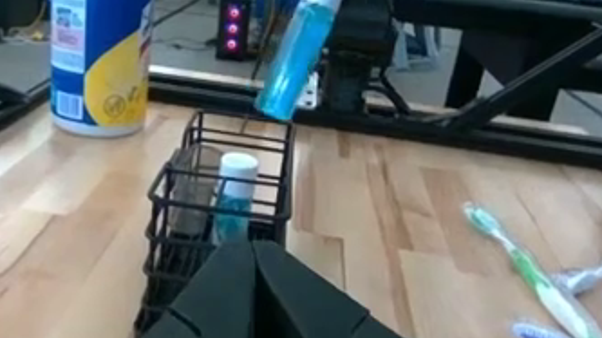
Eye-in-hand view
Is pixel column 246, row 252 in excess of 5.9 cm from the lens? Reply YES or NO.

YES

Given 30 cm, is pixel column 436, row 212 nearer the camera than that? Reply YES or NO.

NO

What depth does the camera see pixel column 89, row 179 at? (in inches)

19.9 in

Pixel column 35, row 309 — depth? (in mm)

345 mm

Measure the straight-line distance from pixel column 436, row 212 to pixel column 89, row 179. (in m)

0.324 m

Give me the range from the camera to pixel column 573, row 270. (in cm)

51.9 cm

